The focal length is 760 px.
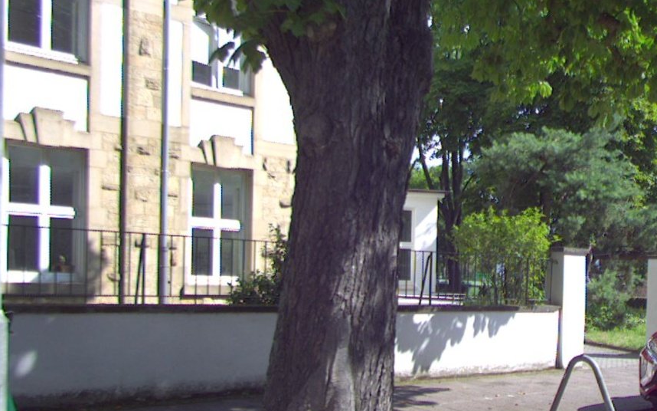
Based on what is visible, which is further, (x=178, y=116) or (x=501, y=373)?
(x=178, y=116)

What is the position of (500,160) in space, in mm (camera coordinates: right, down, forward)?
(4734, -1197, 20668)

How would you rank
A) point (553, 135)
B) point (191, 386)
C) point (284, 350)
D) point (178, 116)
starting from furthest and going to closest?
point (553, 135)
point (178, 116)
point (191, 386)
point (284, 350)

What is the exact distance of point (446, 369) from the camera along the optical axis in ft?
34.5

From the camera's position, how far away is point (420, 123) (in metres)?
5.25

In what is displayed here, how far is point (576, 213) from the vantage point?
67.9ft

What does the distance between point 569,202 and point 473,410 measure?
12405 millimetres

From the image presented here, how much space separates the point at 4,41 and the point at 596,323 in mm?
16558

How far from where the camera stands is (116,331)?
8.19 meters

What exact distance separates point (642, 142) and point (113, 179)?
59.9 ft

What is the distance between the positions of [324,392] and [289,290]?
66cm

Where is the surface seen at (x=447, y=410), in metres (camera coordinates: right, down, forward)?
(1.29, 2.14, 8.05)

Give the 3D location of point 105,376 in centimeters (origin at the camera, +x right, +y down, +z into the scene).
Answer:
(-224, 170, 810)

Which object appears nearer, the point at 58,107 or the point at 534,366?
the point at 534,366

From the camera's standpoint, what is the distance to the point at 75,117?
14351 millimetres

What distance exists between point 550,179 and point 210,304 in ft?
44.1

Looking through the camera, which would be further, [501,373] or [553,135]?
[553,135]

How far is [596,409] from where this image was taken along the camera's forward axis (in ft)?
26.5

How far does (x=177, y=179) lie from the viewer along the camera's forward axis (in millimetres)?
15129

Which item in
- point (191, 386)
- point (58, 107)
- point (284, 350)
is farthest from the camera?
point (58, 107)

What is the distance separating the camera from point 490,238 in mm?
11862

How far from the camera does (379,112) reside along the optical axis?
4.78 m

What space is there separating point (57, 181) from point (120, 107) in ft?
9.90
